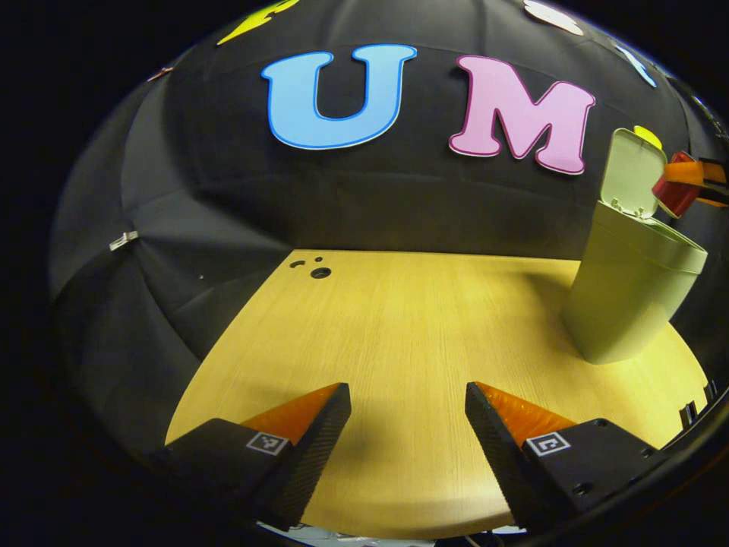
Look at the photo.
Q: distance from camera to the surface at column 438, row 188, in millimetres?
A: 508mm
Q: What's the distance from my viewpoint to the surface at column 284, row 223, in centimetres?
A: 63.1cm
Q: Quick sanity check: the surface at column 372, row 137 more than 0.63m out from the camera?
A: No
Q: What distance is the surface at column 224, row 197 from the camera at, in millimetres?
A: 565mm
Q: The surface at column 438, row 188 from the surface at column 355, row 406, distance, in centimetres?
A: 51.5cm
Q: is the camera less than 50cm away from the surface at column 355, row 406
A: Yes
